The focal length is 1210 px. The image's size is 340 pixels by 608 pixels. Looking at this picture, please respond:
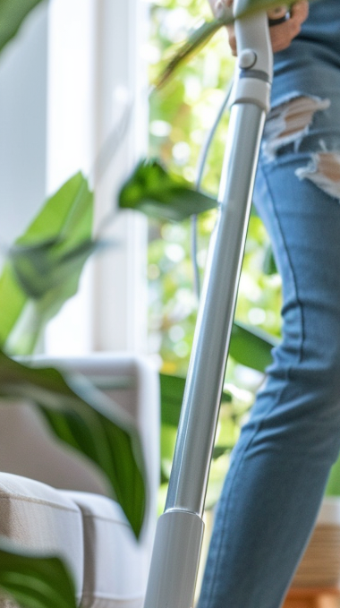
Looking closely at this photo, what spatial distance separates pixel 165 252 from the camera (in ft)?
11.1

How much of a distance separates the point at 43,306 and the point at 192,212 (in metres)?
0.07

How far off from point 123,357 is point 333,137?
716mm

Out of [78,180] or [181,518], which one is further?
[78,180]

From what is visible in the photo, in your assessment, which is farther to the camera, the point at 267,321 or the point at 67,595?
the point at 267,321

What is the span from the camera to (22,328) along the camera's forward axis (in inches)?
18.6

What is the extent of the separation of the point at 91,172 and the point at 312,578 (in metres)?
1.85

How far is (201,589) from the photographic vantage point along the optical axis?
50.8 inches

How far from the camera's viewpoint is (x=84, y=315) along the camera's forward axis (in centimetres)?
321

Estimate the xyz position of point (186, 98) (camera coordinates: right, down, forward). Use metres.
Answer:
(0.05, -0.56, 3.36)

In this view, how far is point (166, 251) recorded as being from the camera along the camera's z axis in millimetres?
3366

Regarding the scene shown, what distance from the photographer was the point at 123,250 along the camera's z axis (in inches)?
126

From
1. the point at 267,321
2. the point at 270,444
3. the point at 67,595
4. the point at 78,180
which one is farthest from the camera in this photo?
the point at 267,321

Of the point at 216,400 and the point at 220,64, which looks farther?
the point at 220,64

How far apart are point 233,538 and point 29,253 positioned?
85 cm

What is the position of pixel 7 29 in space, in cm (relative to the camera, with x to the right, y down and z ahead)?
(-6, -10, 44)

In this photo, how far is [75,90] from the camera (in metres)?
3.25

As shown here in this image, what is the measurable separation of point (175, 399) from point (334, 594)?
1.72ft

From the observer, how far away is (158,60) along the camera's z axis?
3.39 m

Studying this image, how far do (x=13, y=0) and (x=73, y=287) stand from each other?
0.12 meters

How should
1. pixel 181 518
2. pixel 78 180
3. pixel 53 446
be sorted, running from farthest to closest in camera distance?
pixel 53 446, pixel 78 180, pixel 181 518

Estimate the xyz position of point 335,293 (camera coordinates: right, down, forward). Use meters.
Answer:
(0.18, -0.01, 1.32)

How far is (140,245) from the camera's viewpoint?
3387mm
